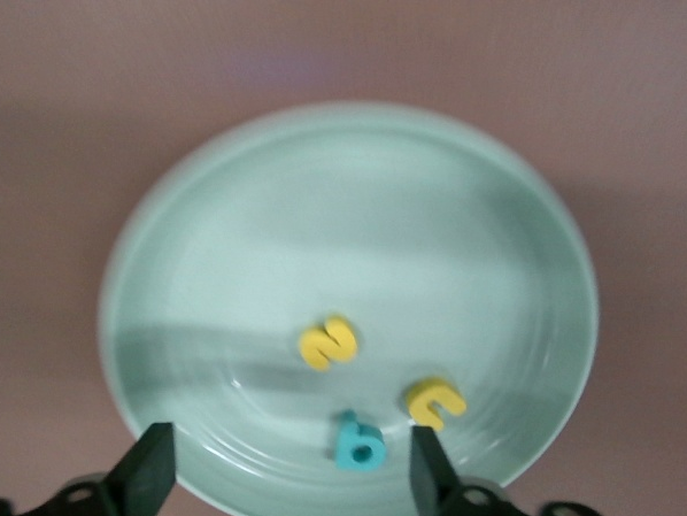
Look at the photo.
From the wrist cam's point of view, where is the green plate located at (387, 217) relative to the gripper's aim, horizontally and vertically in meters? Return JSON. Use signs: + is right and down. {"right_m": 0.036, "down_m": -0.081}
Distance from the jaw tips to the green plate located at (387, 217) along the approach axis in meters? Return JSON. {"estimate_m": 0.027}
